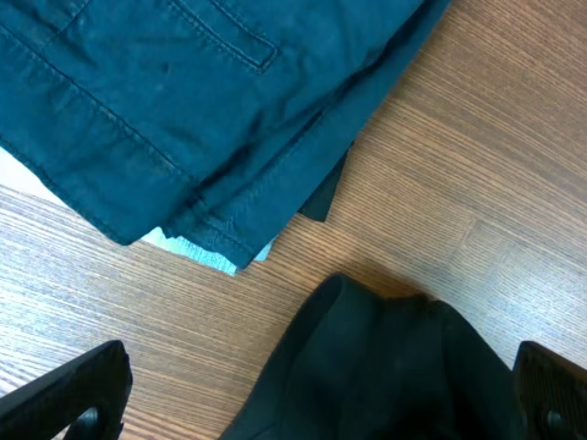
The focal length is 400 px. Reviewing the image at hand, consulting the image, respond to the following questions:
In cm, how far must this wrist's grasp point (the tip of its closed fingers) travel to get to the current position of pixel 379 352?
16.7

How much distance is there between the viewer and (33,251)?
247 mm

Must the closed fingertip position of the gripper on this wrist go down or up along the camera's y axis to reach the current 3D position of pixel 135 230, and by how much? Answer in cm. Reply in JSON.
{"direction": "up", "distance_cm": 3.0}

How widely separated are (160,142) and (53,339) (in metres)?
0.170

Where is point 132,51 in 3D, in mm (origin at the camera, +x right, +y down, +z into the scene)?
(-65, -68, 166)

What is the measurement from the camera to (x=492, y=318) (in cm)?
28.5

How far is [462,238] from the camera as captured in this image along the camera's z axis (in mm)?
271

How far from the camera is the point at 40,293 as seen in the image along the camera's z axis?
25.2 centimetres

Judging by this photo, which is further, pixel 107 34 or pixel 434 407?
pixel 434 407

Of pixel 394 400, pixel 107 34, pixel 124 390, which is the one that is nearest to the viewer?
pixel 124 390

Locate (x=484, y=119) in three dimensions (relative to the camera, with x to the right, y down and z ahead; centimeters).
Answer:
(12.9, -6.8, 25.7)

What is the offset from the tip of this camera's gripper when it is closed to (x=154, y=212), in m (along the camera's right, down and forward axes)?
(-0.063, -0.037, 0.073)

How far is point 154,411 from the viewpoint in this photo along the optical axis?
273 millimetres

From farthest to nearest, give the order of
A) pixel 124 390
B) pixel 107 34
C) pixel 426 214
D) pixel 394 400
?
1. pixel 426 214
2. pixel 394 400
3. pixel 107 34
4. pixel 124 390

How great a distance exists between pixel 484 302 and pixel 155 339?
0.758 feet

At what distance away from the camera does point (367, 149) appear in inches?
9.99

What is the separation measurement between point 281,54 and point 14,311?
0.223 m

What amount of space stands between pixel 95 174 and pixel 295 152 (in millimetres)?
87

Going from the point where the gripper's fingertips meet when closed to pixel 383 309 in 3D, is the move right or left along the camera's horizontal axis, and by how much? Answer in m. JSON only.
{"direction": "right", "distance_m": 0.052}

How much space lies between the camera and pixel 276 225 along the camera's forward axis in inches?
8.34

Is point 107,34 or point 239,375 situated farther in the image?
point 239,375

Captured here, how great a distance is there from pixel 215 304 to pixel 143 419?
0.309 ft

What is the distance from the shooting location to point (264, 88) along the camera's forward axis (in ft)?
0.545

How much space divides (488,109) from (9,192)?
0.985 ft

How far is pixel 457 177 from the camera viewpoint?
0.263m

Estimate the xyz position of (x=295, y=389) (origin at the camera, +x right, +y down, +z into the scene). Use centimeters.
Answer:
(0.2, 10.8, 25.3)

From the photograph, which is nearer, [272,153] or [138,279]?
[272,153]
